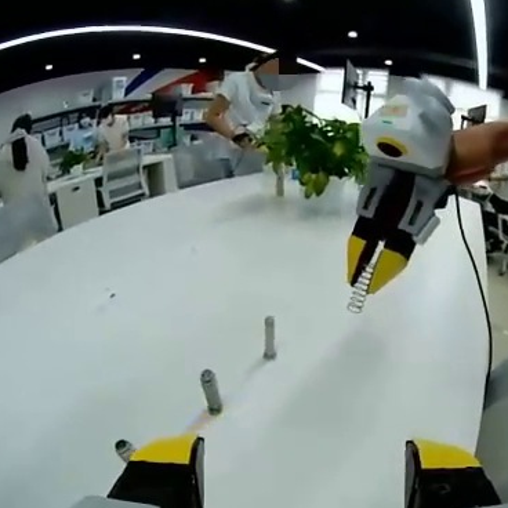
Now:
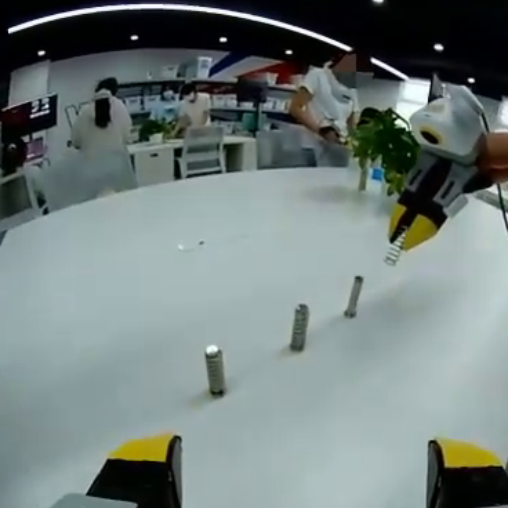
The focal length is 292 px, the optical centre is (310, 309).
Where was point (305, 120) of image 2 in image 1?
[221, 128]
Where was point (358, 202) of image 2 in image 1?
[279, 208]
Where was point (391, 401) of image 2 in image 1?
[327, 448]
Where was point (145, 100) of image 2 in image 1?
[64, 130]
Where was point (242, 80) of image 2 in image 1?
[156, 96]
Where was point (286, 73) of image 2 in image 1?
[201, 82]
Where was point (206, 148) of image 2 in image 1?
[126, 172]
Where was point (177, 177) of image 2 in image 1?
[101, 209]
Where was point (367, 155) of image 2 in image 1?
[281, 159]
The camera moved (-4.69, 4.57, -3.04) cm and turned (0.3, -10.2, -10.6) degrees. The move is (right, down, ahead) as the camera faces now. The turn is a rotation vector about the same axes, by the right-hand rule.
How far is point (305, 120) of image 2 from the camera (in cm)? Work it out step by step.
In image 1: (221, 128)
Lens distortion: too large to triangulate
Depth: about 138.5 cm
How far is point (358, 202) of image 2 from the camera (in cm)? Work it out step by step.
In image 1: (279, 208)
Lens distortion: too large to triangulate
Depth: about 90.8 cm
